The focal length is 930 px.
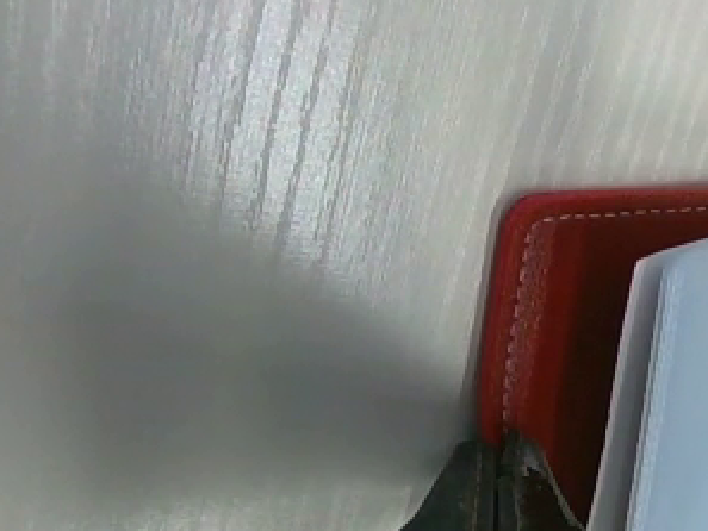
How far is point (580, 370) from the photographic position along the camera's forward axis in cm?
14.3

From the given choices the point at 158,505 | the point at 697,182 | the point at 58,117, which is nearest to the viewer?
the point at 58,117

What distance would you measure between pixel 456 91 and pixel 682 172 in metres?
0.045

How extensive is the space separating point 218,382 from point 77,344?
1.8 cm

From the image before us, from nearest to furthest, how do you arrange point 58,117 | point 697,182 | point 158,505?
point 58,117 → point 158,505 → point 697,182

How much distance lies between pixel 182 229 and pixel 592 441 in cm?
8.0

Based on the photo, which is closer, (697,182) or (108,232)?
(108,232)

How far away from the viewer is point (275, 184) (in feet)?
0.368

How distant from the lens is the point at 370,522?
14.0 cm

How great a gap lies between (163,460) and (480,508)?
0.132ft

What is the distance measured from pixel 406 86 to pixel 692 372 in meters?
0.070

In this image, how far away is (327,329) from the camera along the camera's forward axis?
0.123 meters

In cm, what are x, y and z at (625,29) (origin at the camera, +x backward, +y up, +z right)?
(-12.6, 3.2, 3.7)

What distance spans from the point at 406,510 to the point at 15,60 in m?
0.084

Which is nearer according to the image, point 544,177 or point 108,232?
point 108,232

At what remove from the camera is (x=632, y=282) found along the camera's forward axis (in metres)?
0.131

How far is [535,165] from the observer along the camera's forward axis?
12.8cm

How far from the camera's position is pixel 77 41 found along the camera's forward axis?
0.097 m

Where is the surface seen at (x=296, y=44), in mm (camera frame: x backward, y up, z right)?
(-107, 24, -6)

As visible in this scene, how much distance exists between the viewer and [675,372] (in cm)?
14.3

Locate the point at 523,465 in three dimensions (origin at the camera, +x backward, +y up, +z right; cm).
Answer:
(-12.5, -2.7, 2.3)

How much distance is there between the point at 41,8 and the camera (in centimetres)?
9.5
